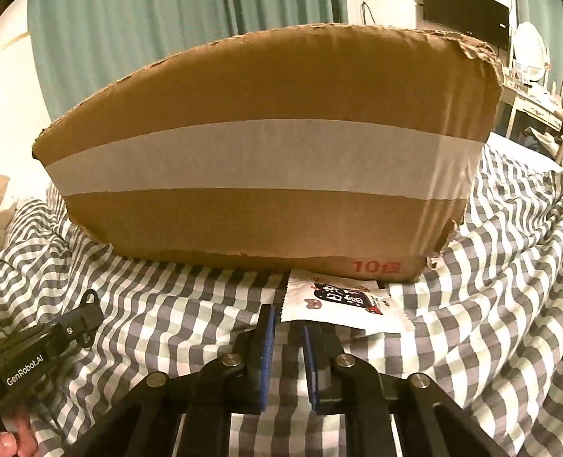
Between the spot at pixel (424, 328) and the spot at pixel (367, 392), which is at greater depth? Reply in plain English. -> Measured from the camera, the farther of the spot at pixel (424, 328) and the spot at pixel (367, 392) is the spot at pixel (424, 328).
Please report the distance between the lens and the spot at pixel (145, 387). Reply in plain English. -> The camera is separated from the spot at pixel (145, 387) by 6.1 cm.
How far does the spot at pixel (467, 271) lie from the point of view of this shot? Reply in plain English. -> The spot at pixel (467, 271) sits 13.3 cm from the camera.
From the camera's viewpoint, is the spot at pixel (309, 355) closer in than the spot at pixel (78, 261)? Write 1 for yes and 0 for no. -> 1
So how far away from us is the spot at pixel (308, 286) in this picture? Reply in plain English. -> From the viewpoint of this photo, the spot at pixel (308, 286) is 13.0 cm away.
